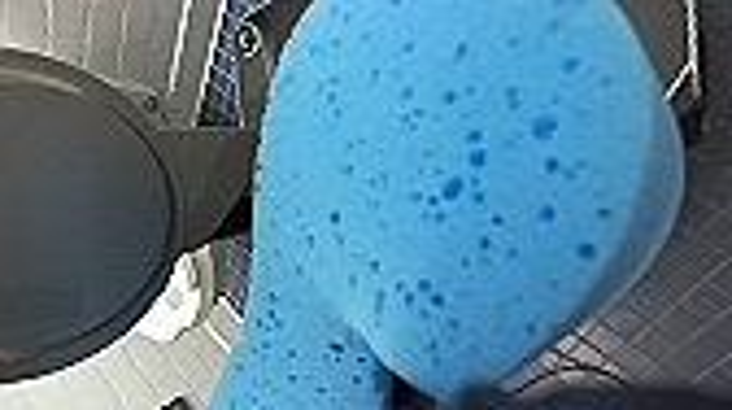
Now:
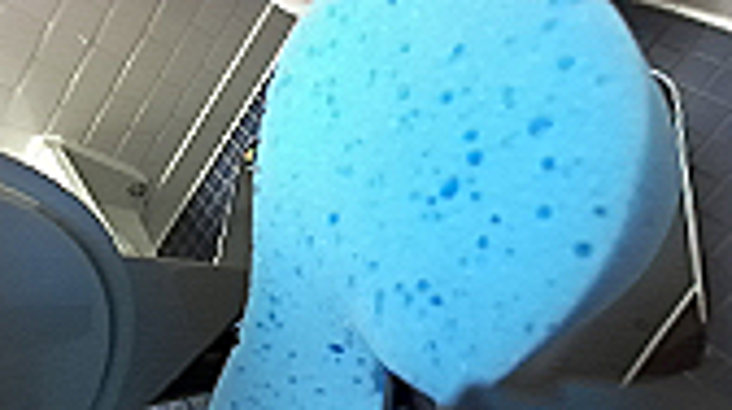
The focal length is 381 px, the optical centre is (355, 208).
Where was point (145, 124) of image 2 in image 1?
[134, 35]
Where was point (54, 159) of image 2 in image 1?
hidden
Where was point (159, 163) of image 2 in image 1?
[161, 73]
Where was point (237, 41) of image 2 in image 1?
out of view
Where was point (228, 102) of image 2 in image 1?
out of view
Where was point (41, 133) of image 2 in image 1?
hidden
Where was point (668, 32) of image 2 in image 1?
out of view
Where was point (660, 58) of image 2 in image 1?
out of view
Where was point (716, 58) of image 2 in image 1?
out of view
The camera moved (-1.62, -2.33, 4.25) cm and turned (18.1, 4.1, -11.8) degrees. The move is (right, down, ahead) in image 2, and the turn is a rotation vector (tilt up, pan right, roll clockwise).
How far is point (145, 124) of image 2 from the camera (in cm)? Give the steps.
Match in image 1: (134, 35)
Lens distortion: small
Without the rotation = (134, 35) rotated by (-18.1, -4.1, 11.8) degrees = (148, 121)
Parallax in x = 148 − 145 = 3 px, too small to triangulate
Estimated depth ≈ 110.6 cm
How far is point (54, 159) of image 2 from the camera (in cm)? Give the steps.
Match in image 1: hidden, so can't triangulate
Estimated depth ≈ 91.9 cm
